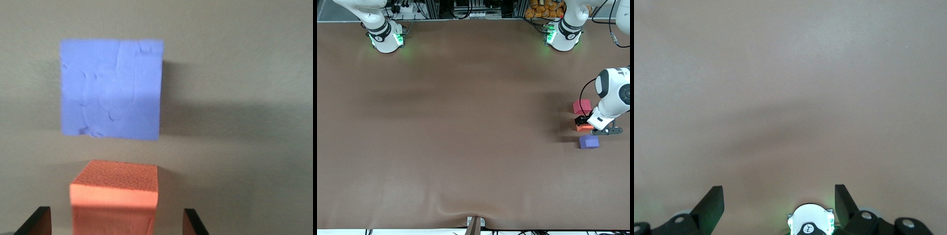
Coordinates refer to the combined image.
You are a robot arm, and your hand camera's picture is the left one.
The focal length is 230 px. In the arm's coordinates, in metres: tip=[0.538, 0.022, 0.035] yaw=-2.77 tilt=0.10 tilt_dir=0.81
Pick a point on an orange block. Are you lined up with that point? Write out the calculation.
Orange block: pixel (113, 221)
Going straight down, the gripper lands at: (117, 221)
Error right in the picture ≈ 0.000 m
Error up in the picture ≈ 0.008 m
Picture right, in the arm's axes = (cos(yaw), sin(yaw)) = (cos(-2.77), sin(-2.77)) = (-0.932, -0.363)
Picture up, in the arm's axes = (-sin(yaw), cos(yaw)) = (0.363, -0.932)
Move = error right · picture right + error up · picture up = 0.000 · (-0.932, -0.363) + 0.008 · (0.363, -0.932) = (0.003, -0.007) m
Goal = tip + move = (0.538, 0.022) + (0.003, -0.007) = (0.541, 0.015) m
Length of the move = √(0.003² + (-0.007)²) = 0.008 m
Lined up (within 0.02 m)? 0.008 < 0.02, so yes
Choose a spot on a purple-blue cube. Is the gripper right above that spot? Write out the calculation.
Purple-blue cube: pixel (111, 88)
Going straight down, the gripper lands at: (117, 221)
Error right in the picture ≈ 0.002 m
Error up in the picture ≈ 0.095 m
Picture right, in the arm's axes = (cos(yaw), sin(yaw)) = (cos(-2.77), sin(-2.77)) = (-0.932, -0.363)
Picture up, in the arm's axes = (-sin(yaw), cos(yaw)) = (0.363, -0.932)
Move = error right · picture right + error up · picture up = 0.002 · (-0.932, -0.363) + 0.095 · (0.363, -0.932) = (0.033, -0.089) m
Goal = tip + move = (0.538, 0.022) + (0.033, -0.089) = (0.571, -0.067) m
Length of the move = √(0.033² + (-0.089)²) = 0.095 m
Lined up (within 0.02 m)? 0.095 ≥ 0.02, so no
